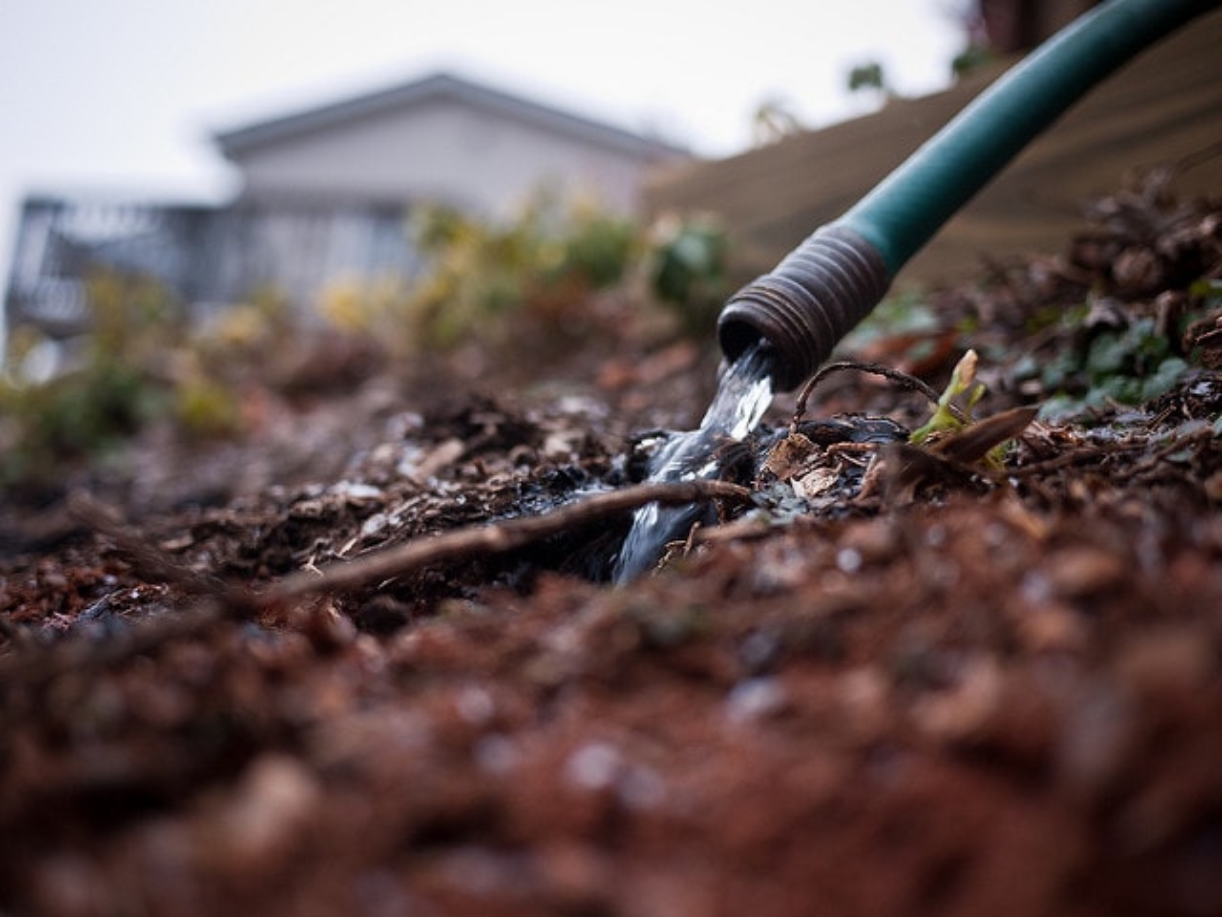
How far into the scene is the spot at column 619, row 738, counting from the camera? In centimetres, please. 18.7 centimetres
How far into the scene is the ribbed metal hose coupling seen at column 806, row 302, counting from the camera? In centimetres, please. 32.0 centimetres
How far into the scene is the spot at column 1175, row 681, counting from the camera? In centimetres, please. 17.2 centimetres
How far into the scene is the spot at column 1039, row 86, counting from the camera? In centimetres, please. 36.5 centimetres
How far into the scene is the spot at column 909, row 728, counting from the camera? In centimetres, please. 18.0 centimetres
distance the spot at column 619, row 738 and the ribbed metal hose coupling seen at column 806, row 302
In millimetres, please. 163 millimetres
